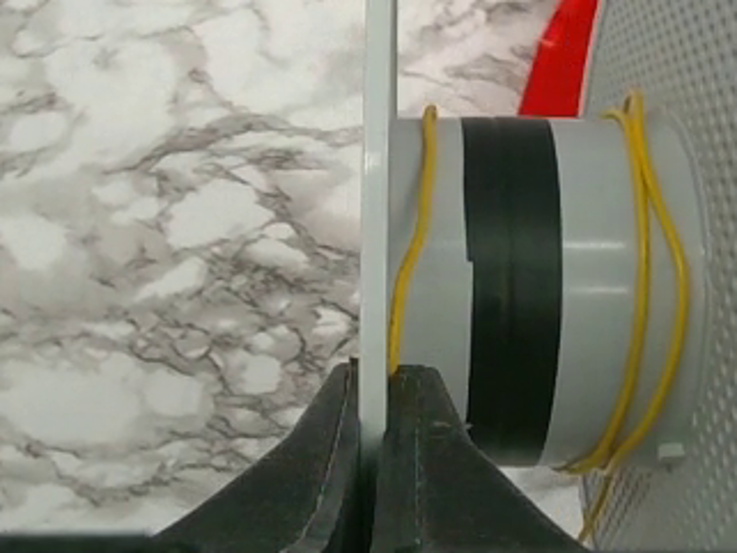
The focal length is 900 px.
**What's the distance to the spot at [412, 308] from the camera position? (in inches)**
6.7 inches.

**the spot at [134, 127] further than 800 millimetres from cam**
No.

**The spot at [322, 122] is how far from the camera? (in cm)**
52.3 centimetres.

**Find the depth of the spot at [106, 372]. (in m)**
0.475 metres.

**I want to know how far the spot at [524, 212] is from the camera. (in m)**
0.173 metres.

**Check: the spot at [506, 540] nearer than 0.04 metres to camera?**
No.

